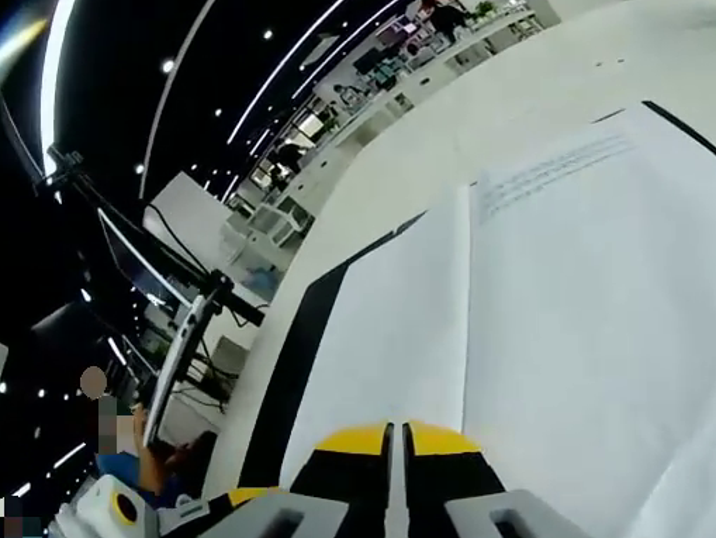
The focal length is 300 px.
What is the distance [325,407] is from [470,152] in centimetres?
31.5

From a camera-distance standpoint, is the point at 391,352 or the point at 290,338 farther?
the point at 290,338

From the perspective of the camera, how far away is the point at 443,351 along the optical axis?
157mm

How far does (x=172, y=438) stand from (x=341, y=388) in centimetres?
170.3

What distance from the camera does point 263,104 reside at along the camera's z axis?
16.557ft

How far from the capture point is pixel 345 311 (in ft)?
0.995

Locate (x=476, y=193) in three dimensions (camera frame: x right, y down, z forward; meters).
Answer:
(0.097, -0.065, 0.229)

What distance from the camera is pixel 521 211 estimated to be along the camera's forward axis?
0.562ft

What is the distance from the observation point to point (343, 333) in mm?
277

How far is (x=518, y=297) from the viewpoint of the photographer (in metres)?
0.135

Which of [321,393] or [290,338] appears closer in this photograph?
[321,393]

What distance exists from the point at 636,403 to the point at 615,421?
1.0 cm

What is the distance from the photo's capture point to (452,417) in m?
0.124

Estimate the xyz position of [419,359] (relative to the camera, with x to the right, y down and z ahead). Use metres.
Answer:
(0.037, 0.054, 0.169)

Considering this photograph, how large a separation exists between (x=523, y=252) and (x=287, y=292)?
458mm

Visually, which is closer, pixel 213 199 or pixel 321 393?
pixel 321 393

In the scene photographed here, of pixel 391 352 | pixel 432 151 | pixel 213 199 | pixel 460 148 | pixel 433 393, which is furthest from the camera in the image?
pixel 213 199

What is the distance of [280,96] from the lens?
200.71 inches

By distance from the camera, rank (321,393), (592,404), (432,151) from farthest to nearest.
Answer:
(432,151) → (321,393) → (592,404)

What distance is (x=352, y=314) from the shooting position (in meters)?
0.286

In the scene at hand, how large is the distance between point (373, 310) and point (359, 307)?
0.028 meters

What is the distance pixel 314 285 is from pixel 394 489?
13.37 inches

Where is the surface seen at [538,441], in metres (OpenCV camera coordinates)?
(0.067, 0.065, 0.083)
